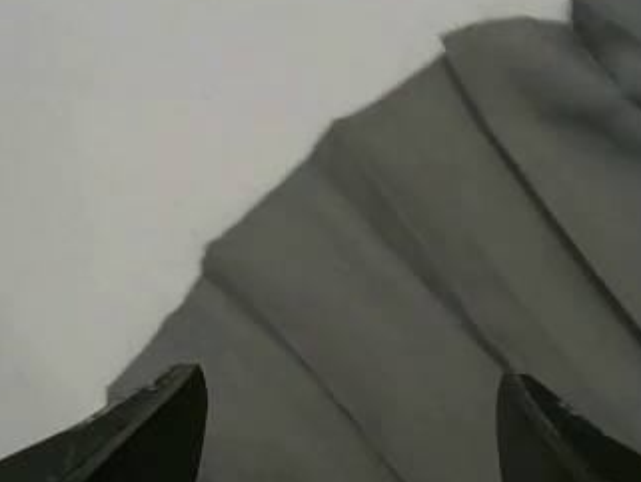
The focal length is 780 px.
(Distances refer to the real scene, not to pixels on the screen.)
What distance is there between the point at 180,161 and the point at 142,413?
1.088 ft

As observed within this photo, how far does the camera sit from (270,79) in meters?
0.427

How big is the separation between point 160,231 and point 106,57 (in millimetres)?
111

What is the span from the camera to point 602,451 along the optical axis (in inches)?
3.89

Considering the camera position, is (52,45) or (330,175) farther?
(52,45)

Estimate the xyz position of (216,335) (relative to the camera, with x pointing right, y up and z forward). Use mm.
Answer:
(-53, -49, 406)

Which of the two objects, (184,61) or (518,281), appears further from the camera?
(184,61)

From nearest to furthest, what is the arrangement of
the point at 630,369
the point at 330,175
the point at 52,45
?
the point at 630,369 → the point at 330,175 → the point at 52,45

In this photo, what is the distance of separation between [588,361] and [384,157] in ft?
0.460

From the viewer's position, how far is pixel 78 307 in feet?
1.449

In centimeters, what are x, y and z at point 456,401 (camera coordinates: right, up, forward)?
(6.3, -7.4, 35.6)

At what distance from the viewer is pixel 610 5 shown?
0.368 meters

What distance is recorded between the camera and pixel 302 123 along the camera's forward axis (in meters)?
0.416

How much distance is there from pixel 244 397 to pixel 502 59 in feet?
0.685

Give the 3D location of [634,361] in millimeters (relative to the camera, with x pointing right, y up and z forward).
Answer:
(139, -53, 334)

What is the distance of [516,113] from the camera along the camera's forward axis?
0.373 m

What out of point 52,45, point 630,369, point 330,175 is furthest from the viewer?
point 52,45

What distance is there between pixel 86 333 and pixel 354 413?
0.531 feet

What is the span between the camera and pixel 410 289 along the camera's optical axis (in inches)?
14.75

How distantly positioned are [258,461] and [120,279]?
12.8cm

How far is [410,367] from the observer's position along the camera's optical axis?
36.7cm

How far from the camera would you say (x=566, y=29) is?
0.377 meters

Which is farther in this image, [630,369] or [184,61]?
[184,61]
